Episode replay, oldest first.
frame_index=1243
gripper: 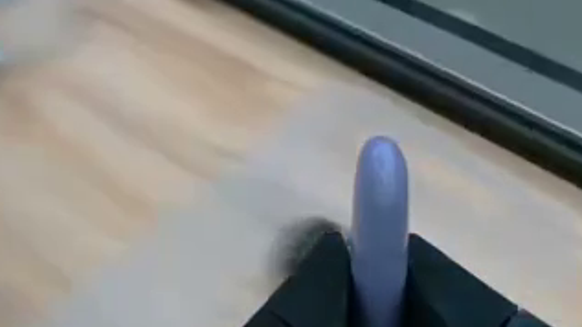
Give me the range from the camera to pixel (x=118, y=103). 40.8 cm
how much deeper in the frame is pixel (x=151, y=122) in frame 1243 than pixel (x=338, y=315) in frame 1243 32.4 cm
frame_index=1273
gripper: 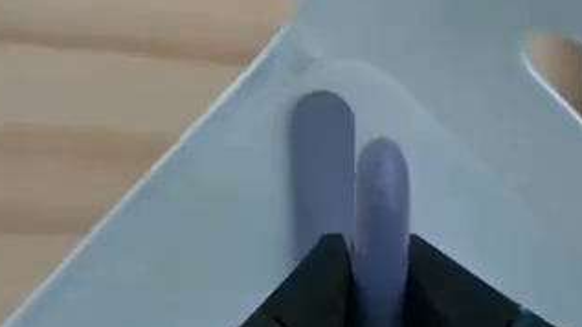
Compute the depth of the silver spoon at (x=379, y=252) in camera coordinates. 8.9 cm
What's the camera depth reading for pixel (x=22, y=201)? 16.1 cm
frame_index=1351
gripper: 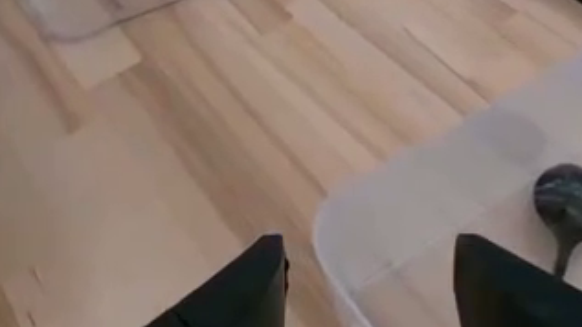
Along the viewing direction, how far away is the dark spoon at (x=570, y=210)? 28.9 cm
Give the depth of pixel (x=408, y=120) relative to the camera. 34.5 cm
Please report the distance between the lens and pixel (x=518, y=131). 33.5 cm
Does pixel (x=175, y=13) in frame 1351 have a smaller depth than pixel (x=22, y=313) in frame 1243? no
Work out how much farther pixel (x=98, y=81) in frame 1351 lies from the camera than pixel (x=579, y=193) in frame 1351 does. 8.8 cm
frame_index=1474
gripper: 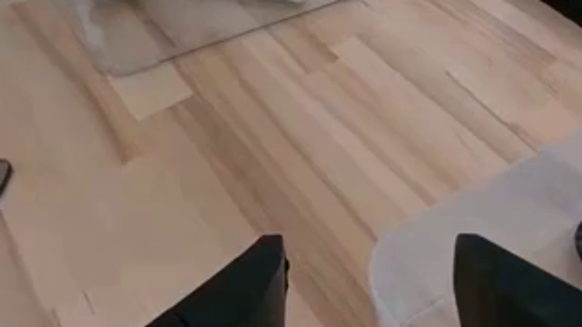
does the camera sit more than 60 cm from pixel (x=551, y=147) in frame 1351 no
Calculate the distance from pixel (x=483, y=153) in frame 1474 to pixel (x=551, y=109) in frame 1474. 6.0 cm
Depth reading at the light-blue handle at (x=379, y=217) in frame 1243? 9.0 cm
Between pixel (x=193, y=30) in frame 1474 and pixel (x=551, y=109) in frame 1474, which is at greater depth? pixel (x=193, y=30) in frame 1474
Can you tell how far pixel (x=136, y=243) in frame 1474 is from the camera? 33.6 cm
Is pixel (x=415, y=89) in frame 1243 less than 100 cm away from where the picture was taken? yes
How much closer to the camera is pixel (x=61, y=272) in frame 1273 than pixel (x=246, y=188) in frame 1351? 16.6 cm
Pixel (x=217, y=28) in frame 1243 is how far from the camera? 45.2 cm
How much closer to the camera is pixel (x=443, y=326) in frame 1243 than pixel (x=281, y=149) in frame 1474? 29.2 cm
